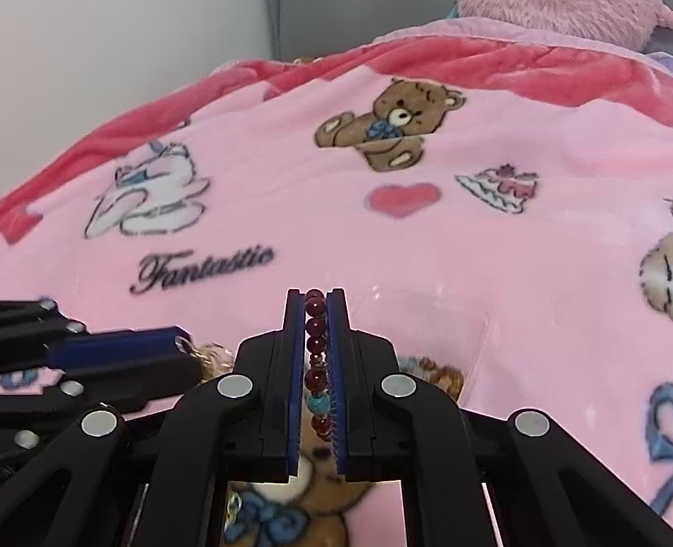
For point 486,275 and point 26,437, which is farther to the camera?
point 486,275

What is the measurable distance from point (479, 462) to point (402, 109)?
0.618 metres

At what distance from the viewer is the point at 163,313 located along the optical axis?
1.364 ft

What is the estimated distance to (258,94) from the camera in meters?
0.783

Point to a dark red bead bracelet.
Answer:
(317,358)

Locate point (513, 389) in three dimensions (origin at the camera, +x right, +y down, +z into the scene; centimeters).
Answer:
(12.7, 8.7, 29.0)

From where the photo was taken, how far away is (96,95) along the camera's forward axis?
2.779 ft

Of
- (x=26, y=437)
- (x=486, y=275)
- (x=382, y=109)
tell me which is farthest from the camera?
(x=382, y=109)

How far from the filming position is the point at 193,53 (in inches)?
39.29

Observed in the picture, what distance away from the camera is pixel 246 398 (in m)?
0.079

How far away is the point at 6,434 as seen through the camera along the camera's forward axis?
0.328ft

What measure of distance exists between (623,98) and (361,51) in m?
0.503

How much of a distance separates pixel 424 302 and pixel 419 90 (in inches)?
15.54

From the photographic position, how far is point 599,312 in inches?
12.19

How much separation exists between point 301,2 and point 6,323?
1161 mm

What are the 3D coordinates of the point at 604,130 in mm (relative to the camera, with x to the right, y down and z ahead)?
(355, -169, 467)

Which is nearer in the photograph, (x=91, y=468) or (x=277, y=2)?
(x=91, y=468)

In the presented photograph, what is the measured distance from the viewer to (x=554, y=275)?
35.3 centimetres
